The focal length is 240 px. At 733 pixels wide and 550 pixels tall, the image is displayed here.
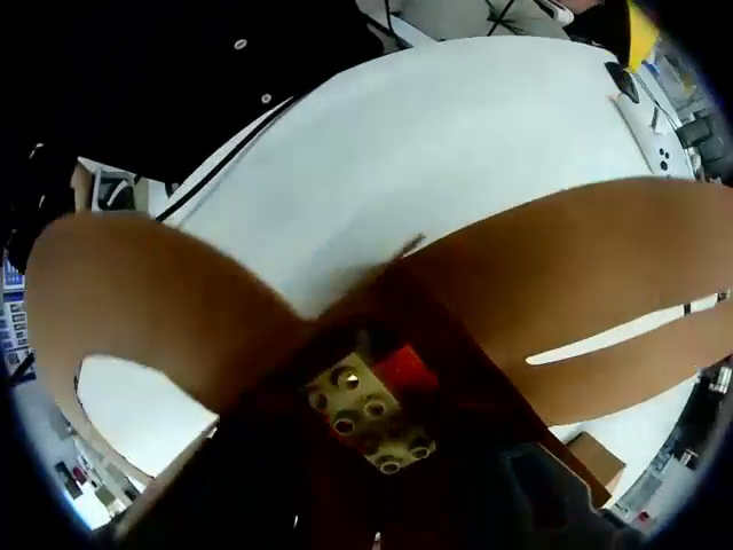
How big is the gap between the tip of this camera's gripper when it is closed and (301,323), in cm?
6.5

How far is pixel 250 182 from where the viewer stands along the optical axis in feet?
0.484

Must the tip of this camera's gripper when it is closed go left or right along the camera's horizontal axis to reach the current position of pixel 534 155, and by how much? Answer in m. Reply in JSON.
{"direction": "right", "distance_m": 0.117}

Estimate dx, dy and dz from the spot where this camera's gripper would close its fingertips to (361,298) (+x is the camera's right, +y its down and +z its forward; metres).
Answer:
(-0.018, -0.042, 0.017)

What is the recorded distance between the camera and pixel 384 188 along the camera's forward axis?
0.145 m

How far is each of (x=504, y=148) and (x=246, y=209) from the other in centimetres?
19.2

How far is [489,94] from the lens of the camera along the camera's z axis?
0.141m

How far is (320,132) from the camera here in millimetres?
146

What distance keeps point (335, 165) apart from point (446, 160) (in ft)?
0.243

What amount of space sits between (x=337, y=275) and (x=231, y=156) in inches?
4.97

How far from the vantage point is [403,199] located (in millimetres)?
145

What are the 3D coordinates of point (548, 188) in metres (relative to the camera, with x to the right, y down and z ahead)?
(0.136, -0.068, 0.141)

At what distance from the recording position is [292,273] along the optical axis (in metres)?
0.148

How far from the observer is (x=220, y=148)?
5.83 inches

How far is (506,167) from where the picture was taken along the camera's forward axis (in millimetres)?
142

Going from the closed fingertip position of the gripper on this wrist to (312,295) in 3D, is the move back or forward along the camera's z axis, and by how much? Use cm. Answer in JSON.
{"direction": "forward", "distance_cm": 2.0}

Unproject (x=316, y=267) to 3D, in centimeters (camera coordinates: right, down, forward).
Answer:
(-3.4, -0.6, 14.7)

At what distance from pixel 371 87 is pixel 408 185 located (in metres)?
0.090

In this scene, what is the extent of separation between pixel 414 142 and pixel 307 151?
0.073 m

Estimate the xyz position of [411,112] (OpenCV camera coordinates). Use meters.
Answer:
(0.029, -0.118, 0.144)

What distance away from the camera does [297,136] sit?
146mm

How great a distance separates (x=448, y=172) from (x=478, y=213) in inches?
1.32
